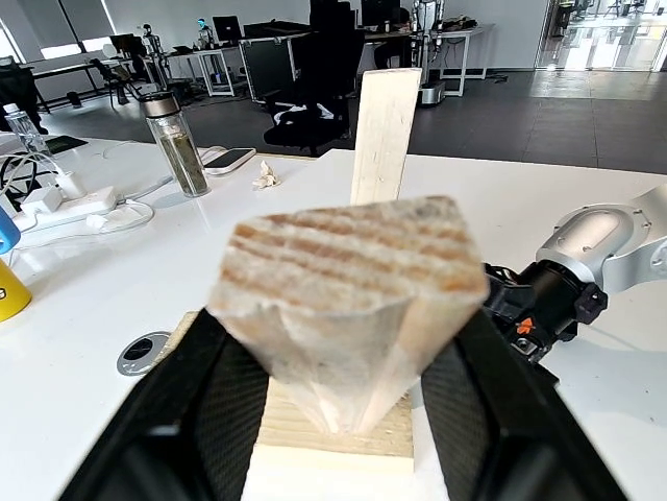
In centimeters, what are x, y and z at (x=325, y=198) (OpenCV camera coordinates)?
(-2.7, -13.5, 57.2)

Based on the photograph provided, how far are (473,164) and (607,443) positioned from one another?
52.7cm

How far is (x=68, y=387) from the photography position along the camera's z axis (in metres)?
0.31

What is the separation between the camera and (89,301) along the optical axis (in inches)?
16.39

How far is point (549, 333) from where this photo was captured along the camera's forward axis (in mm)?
234

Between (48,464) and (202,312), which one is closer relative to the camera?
(202,312)

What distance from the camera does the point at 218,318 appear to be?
0.06m

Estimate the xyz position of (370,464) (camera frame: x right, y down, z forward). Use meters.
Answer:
(0.021, 0.131, 0.216)

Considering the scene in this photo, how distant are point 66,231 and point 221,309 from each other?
2.324 ft

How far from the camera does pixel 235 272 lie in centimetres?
6.4

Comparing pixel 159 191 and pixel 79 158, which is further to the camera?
pixel 79 158

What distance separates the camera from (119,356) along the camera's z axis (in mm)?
330

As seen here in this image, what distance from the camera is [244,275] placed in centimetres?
6.3

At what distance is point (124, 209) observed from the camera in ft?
2.02

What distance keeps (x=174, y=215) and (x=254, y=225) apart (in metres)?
0.60

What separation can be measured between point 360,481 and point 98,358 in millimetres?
299

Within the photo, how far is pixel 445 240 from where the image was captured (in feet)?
0.21

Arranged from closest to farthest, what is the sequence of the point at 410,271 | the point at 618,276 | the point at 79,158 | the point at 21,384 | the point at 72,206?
the point at 410,271 → the point at 618,276 → the point at 21,384 → the point at 72,206 → the point at 79,158

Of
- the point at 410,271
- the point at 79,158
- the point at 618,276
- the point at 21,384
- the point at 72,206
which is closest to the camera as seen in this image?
the point at 410,271

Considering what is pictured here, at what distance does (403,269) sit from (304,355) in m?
0.03

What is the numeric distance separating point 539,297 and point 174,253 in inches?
18.83

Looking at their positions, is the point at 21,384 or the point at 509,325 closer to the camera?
the point at 509,325

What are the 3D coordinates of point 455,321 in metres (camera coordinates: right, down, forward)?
(0.023, 0.010, 0.062)
